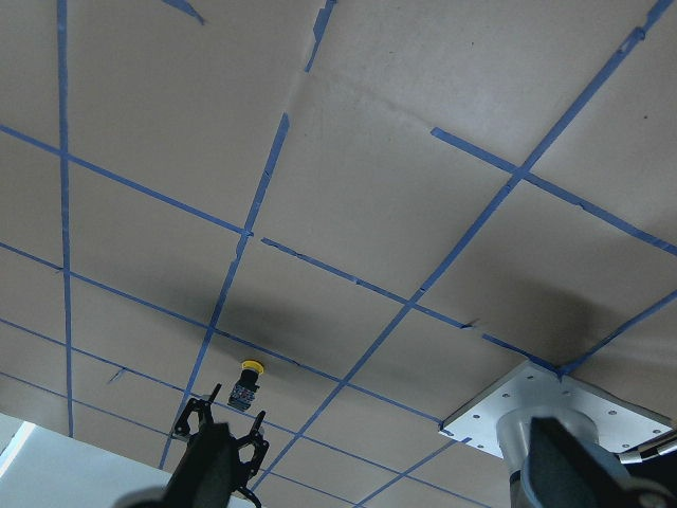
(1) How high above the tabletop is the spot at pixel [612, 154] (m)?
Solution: about 0.000 m
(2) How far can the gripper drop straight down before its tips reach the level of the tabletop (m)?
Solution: about 0.371 m
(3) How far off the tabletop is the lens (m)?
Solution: about 0.449 m
